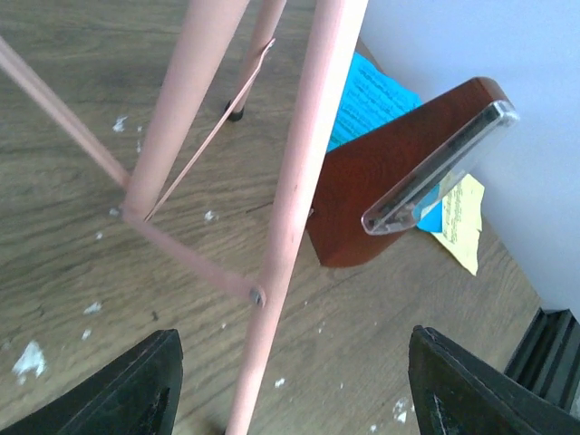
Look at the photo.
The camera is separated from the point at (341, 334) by 33.2 cm.
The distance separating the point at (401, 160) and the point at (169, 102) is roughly 19.1 cm.
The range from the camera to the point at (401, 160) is 28.9 cm.
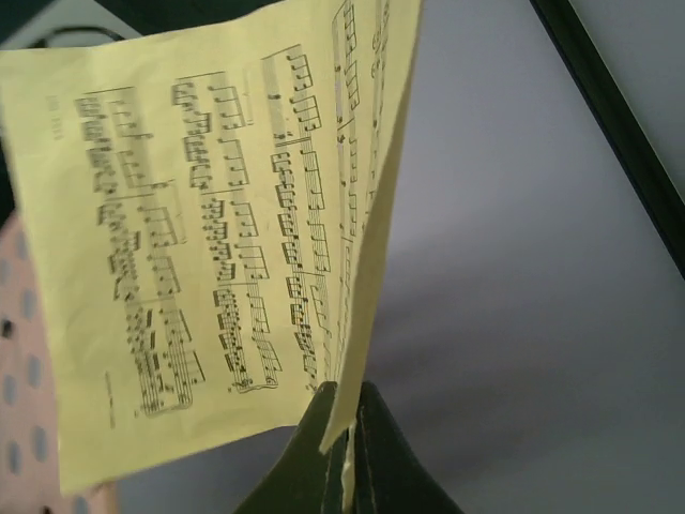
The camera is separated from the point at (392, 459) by 6.1 cm.
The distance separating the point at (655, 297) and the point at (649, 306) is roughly 1.2 cm.
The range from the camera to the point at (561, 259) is 45.2 cm.
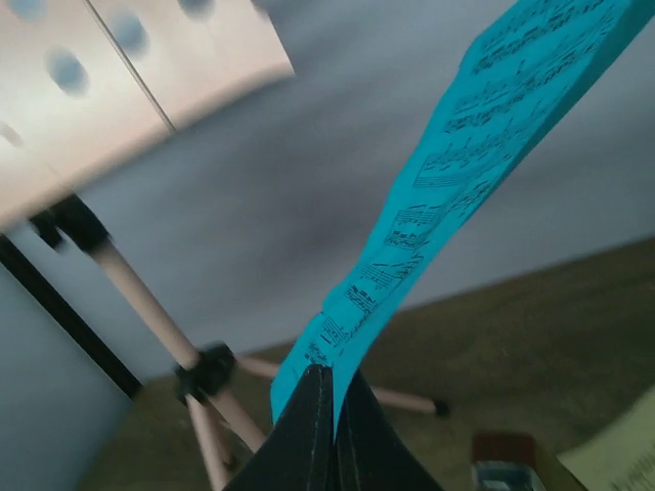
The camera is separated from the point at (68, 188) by 23.9 cm.
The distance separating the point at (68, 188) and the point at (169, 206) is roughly 50.3 cm.
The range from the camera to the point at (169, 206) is 72.4 cm.
